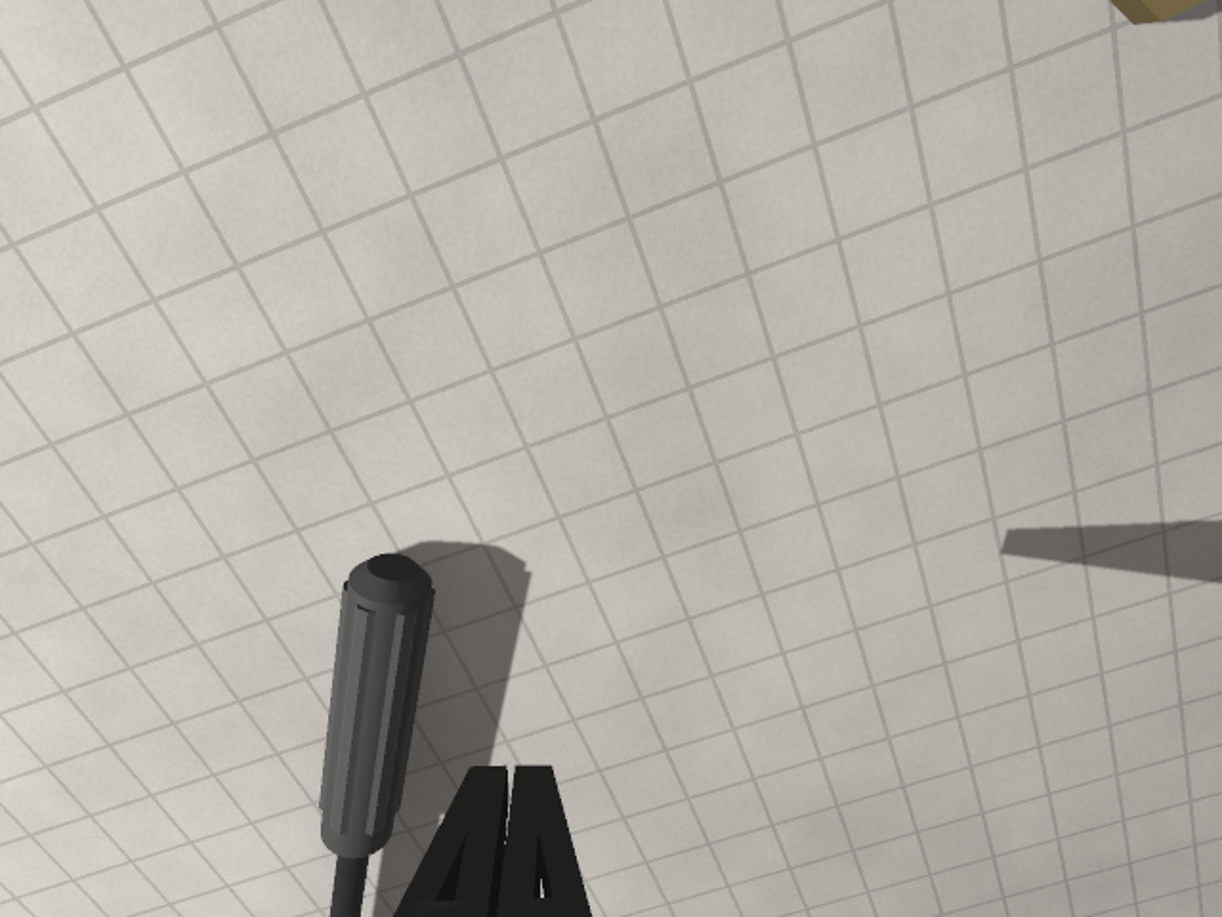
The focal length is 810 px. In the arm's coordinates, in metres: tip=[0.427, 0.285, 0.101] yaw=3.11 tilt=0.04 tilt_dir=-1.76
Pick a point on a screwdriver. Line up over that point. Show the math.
Screwdriver: pixel (371, 715)
Going straight down, the gripper lands at: (536, 534)
Error right in the image ≈ -0.031 m
Error up in the image ≈ -0.030 m
Image right, in the arm's axes = (cos(yaw), sin(yaw)) = (cos(3.11), sin(3.11)) = (-1.000, 0.032)
Image up, in the arm's axes = (-sin(yaw), cos(yaw)) = (-0.032, -1.000)
Move = error right · image right + error up · image up = -0.031 · (-1.000, 0.032) + (-0.030) · (-0.032, -1.000) = (0.032, 0.029) m
New position = tip + move = (0.427, 0.285) + (0.032, 0.029) = (0.459, 0.314) m
Distance to move = √(0.032² + 0.029²) = 0.043 m
Lined up before the move (within 0.02 m)? 0.043 ≥ 0.02, so no
